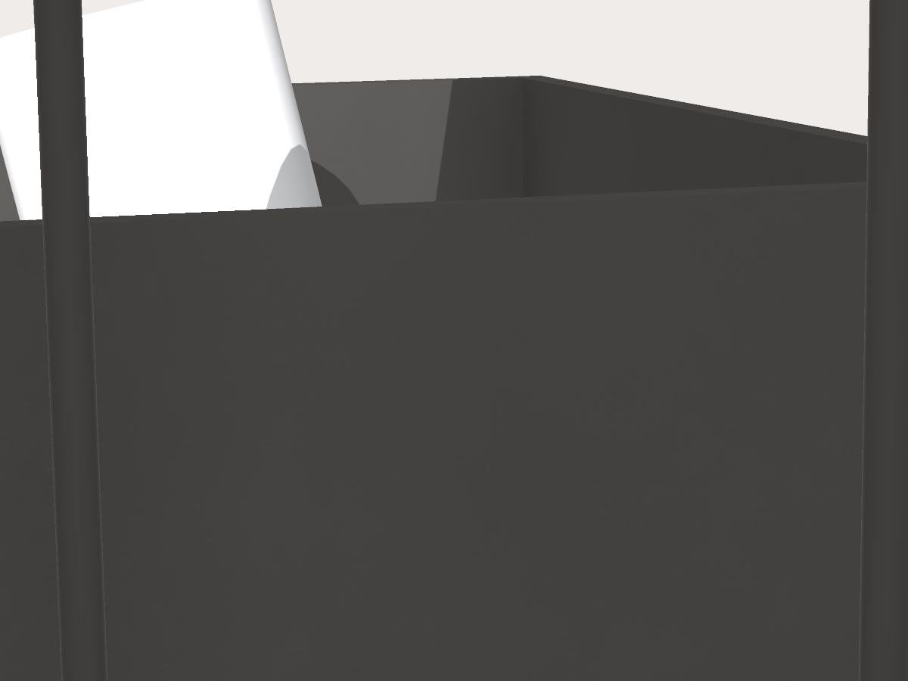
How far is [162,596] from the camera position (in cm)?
49.0

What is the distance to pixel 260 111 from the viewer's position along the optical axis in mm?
707

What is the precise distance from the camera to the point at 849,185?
52.3 centimetres

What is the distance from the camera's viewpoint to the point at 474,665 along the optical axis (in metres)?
0.511

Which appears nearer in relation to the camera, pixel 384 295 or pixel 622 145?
pixel 384 295

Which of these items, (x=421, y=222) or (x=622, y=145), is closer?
(x=421, y=222)

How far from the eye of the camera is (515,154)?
884 millimetres

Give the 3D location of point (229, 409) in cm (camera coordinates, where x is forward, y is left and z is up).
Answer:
(48.7, 4.5, -1.4)

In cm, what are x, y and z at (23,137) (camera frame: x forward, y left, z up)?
(70.4, 12.3, 5.8)

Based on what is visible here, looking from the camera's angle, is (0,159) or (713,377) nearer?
(713,377)

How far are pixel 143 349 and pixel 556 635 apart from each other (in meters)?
0.108

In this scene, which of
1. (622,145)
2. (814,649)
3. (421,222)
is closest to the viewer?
(421,222)

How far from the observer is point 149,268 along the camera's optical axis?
0.478m

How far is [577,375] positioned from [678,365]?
0.073 ft

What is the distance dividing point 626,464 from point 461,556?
40mm

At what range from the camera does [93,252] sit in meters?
0.475

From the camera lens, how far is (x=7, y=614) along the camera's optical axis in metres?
0.481

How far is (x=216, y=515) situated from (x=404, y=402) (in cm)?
4.4

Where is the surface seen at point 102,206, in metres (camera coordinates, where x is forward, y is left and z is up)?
(0.695, 0.100, 0.038)

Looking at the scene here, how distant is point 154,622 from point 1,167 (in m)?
0.374

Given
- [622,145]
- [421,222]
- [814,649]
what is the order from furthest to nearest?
1. [622,145]
2. [814,649]
3. [421,222]

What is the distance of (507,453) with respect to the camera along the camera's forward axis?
19.90 inches

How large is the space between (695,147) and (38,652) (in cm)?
30.8
